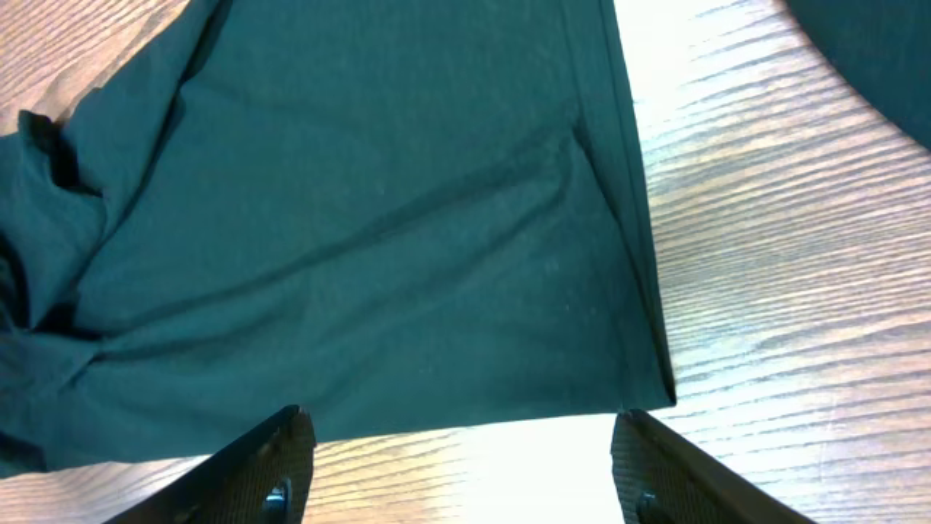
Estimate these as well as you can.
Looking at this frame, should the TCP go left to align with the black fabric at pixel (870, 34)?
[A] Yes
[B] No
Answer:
B
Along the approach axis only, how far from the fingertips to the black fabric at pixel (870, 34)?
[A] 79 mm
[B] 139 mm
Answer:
B
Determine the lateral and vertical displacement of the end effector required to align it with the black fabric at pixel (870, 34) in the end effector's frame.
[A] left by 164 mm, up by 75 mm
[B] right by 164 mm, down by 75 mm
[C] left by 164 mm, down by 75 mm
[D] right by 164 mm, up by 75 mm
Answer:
D
